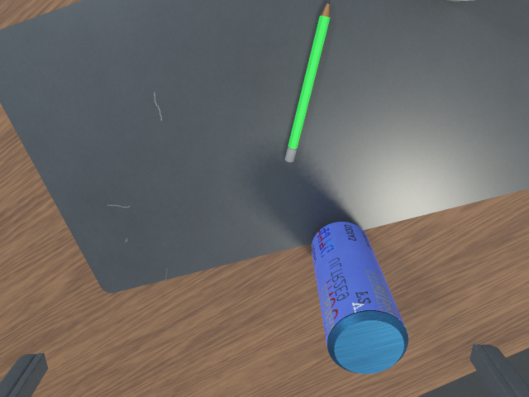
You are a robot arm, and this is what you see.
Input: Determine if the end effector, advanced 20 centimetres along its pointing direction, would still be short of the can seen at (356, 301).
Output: no
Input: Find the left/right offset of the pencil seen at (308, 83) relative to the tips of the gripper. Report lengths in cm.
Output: 4 centimetres to the right
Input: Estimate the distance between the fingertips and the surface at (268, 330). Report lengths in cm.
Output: ~35 centimetres
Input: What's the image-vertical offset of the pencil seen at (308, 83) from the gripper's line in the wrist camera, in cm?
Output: 4 centimetres up
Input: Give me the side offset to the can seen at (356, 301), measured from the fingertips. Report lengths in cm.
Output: 6 centimetres to the right
